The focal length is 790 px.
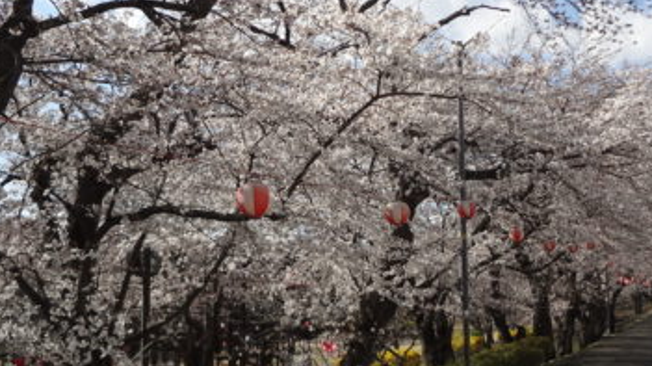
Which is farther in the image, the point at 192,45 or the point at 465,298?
the point at 465,298

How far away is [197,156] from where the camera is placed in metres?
9.35

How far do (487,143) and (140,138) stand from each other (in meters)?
6.97

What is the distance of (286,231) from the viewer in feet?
34.8

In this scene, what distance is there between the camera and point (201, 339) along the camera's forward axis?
20.1 meters

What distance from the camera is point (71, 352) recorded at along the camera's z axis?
7.96 m

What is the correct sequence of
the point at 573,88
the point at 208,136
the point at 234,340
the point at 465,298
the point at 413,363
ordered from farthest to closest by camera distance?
the point at 413,363 → the point at 234,340 → the point at 573,88 → the point at 465,298 → the point at 208,136

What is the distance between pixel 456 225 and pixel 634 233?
12.1 ft

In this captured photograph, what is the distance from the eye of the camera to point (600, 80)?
17.0 metres

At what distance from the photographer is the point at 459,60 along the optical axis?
40.8ft

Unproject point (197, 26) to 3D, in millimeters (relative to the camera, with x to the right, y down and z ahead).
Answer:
(-1289, -1569, 7870)

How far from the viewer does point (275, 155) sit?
33.5 ft

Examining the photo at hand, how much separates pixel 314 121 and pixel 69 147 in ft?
9.20

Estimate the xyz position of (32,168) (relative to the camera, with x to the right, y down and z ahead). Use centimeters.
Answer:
(-321, -16, 852)

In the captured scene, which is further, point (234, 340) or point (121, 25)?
point (234, 340)

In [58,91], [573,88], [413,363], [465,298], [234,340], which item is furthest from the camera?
[413,363]

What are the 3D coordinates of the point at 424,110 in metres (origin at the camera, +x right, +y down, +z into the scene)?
(1.56, -1.15, 12.52)

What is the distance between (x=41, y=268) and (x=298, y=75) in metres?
3.76

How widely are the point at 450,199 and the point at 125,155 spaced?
7.04 m

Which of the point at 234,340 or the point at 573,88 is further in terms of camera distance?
the point at 234,340

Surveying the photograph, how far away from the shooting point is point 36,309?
834 centimetres

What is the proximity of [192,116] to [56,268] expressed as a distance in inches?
90.2

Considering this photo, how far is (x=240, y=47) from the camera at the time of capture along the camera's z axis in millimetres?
9088
